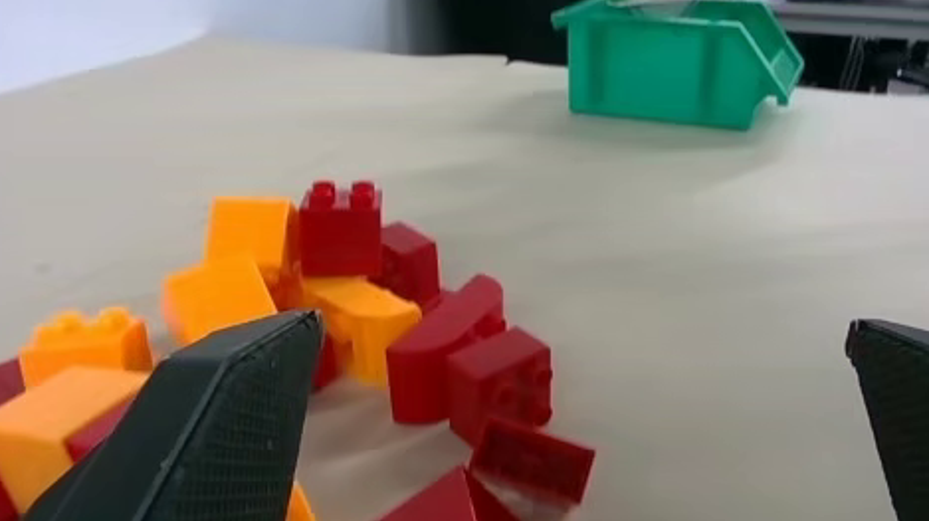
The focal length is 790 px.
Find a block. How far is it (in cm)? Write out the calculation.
Position in the image: (111, 339)
Endpoints: (21, 353), (146, 336)
Apparent size = √((146 − 21)² + (353 − 336)²) = 126 px
Physical size ≈ 3.8 cm
Distance from the camera = focal length × physical size / apparent size = 790 × 3.8 / 126 = 23.8 cm
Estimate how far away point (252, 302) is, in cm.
26.1
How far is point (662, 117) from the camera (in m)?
0.58
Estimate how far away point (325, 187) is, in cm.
30.3
